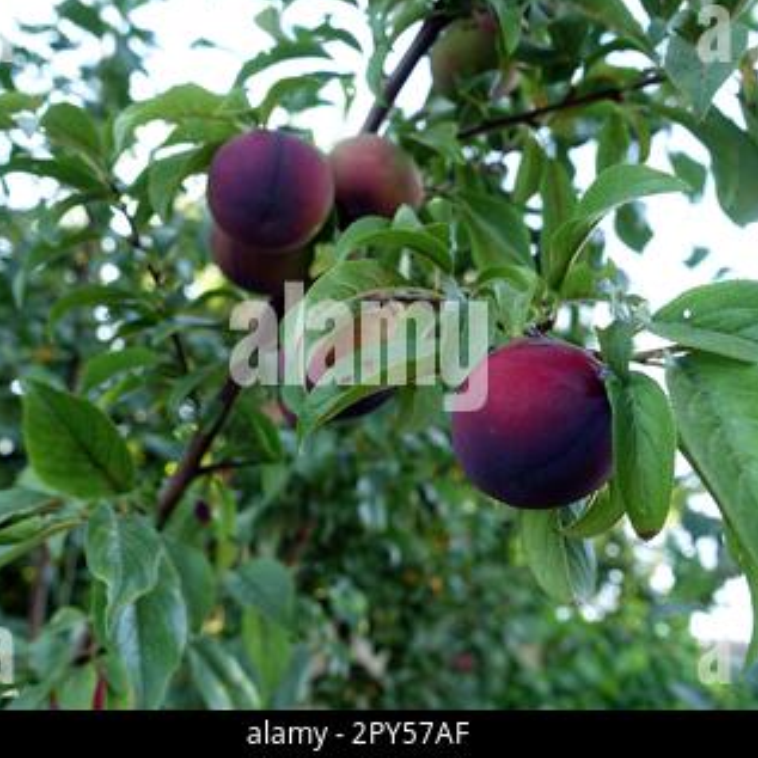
the dark red plum at (536, 426) how wide
0.046 metres

What's the distance from my viewpoint to the dark red plum at (536, 426)?
0.489 metres

